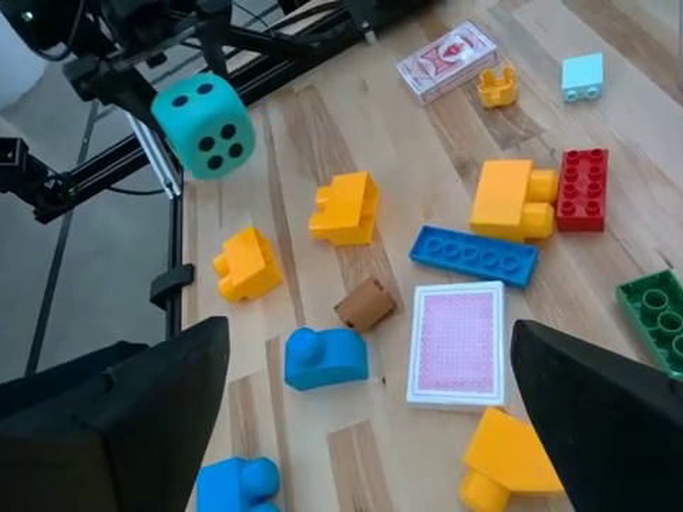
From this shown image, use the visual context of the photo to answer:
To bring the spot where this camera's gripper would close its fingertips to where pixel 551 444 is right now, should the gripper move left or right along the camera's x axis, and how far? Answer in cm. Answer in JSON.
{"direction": "right", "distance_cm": 3.4}

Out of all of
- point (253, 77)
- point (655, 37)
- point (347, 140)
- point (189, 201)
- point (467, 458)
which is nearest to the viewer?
point (467, 458)

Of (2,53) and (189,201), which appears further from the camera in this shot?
(2,53)

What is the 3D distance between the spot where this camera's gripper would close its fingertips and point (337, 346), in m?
0.248

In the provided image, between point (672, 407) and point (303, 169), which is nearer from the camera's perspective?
point (672, 407)

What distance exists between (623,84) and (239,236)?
381 millimetres

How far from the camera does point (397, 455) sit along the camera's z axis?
327mm

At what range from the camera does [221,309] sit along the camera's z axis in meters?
0.475

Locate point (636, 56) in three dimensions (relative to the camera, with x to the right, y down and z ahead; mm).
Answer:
(264, -179, 417)

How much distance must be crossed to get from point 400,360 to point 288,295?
0.136 meters

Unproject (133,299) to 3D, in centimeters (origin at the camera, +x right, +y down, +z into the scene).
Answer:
(-92.2, 19.2, 200.9)

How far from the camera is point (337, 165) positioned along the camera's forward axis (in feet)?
1.677

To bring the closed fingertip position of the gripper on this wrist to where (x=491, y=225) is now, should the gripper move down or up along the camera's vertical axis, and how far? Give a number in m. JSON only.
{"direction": "up", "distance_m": 0.042}

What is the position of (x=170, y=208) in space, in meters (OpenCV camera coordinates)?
(-0.229, -0.063, 0.608)

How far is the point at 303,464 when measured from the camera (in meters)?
0.353

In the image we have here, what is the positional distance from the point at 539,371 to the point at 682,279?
28.4 centimetres

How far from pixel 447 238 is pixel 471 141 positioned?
0.118 meters

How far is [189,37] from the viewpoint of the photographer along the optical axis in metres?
0.483

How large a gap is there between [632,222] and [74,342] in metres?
2.259

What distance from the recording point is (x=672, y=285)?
291 millimetres

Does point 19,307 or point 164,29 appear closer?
point 164,29

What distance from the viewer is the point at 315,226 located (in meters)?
0.441

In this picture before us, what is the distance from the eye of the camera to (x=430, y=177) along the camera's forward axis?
44.7cm

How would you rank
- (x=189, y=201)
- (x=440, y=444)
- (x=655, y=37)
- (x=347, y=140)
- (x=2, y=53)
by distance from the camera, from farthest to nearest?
1. (x=2, y=53)
2. (x=189, y=201)
3. (x=347, y=140)
4. (x=655, y=37)
5. (x=440, y=444)

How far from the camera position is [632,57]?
41.8cm

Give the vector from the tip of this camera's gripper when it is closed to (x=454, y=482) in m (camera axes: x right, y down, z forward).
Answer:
(0.066, 0.130, 0.194)

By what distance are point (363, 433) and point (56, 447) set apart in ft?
1.053
